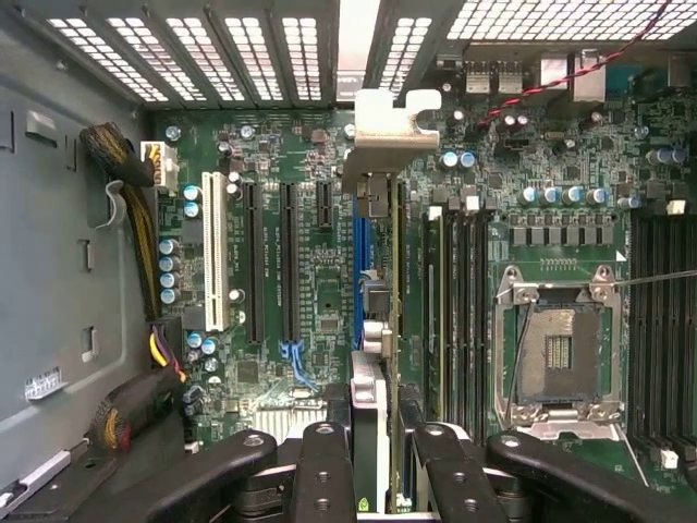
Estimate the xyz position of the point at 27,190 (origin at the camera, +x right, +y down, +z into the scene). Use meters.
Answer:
(-0.113, -0.027, 0.150)

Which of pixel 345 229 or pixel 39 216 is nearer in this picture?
pixel 39 216

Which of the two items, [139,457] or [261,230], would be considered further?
[261,230]

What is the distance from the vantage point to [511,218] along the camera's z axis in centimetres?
24.8

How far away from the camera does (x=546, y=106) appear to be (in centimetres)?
24.1

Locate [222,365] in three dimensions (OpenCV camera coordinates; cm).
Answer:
(-7.2, 5.7, 24.6)

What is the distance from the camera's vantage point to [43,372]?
6.15 inches

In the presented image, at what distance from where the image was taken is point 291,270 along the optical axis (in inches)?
9.36

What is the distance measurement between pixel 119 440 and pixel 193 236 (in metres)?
0.108

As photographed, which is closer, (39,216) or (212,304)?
(39,216)

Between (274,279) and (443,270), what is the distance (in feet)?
0.315

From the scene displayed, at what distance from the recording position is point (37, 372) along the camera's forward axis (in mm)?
154

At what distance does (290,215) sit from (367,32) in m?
0.107

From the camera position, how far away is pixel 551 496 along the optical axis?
3.60 inches

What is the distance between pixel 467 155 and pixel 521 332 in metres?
0.107

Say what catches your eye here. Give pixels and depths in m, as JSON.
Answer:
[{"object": "gpu", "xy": [371, 382], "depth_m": 0.142}, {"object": "motherboard", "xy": [283, 360], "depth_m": 0.247}, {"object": "CPU socket", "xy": [558, 355], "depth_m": 0.252}, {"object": "silver bracket", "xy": [390, 126], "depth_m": 0.116}]

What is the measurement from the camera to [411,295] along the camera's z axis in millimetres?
247

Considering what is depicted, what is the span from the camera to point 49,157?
162mm
